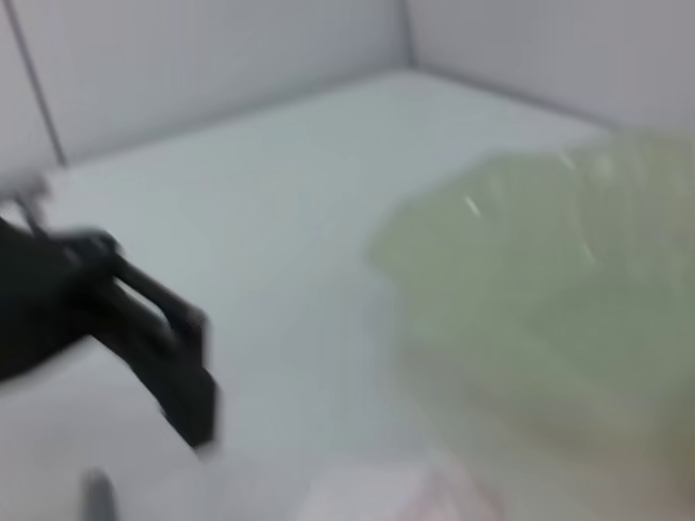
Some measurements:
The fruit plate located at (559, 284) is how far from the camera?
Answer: Close to 454 millimeters.
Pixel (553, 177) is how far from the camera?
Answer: Close to 482 millimeters.
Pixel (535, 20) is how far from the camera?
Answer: Close to 705 millimeters.
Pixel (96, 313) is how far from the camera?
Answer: Close to 282 millimeters.
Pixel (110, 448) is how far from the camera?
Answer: Close to 405 millimeters.
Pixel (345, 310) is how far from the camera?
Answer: Close to 485 millimeters.
